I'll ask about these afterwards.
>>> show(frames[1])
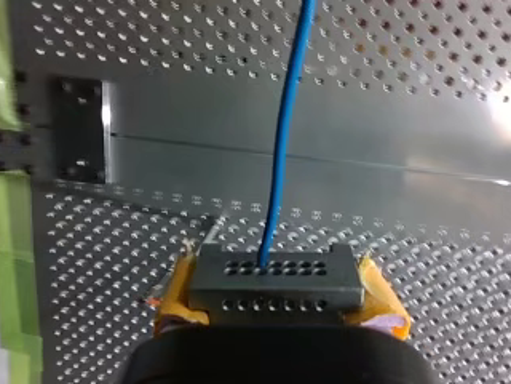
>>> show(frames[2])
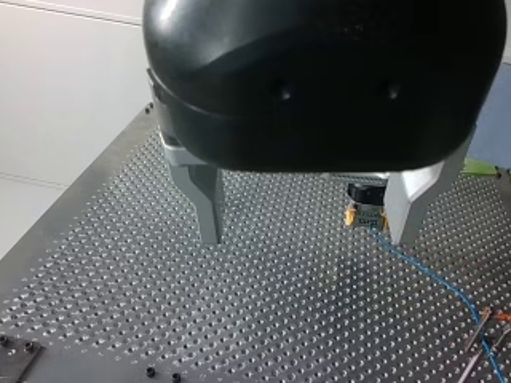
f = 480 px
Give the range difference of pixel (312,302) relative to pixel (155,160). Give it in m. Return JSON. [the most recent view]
{"result_m": -0.260}
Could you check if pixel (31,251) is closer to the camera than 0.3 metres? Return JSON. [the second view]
{"result": false}
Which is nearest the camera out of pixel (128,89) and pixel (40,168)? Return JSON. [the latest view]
{"result": "pixel (128,89)"}
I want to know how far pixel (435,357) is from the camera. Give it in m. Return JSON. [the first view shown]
{"result_m": 0.491}
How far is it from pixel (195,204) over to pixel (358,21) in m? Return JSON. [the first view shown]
{"result_m": 0.226}
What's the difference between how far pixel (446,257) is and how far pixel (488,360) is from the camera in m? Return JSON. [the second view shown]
{"result_m": 0.163}
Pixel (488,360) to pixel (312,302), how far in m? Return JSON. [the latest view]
{"result_m": 0.235}
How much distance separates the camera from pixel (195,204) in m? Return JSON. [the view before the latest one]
{"result_m": 0.481}
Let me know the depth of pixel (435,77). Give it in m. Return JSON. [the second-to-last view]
{"result_m": 0.418}
